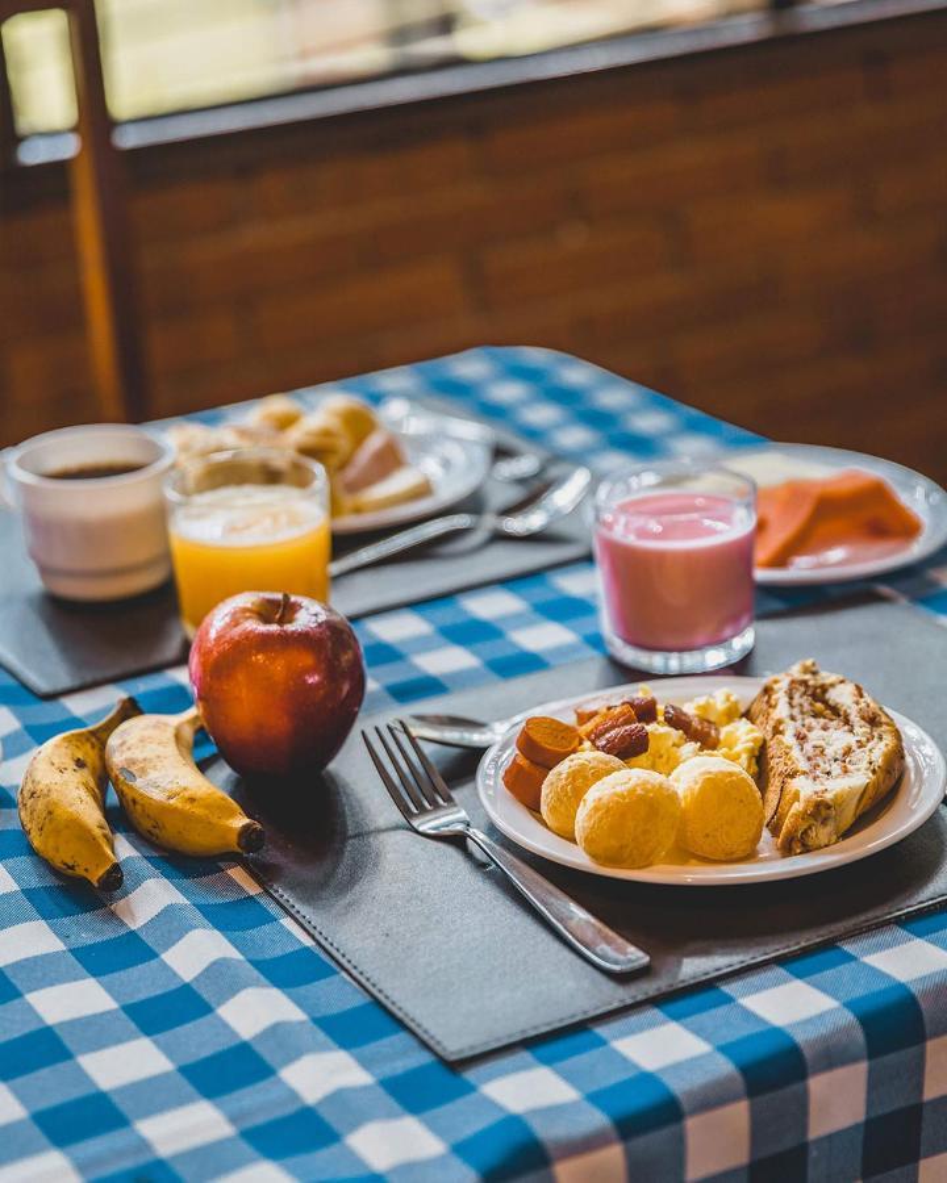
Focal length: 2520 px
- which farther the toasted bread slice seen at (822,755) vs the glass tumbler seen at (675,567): glass tumbler
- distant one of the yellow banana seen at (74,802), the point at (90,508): point at (90,508)
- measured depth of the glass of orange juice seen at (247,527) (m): 1.321
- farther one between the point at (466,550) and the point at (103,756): point at (466,550)
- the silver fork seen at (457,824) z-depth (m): 1.066
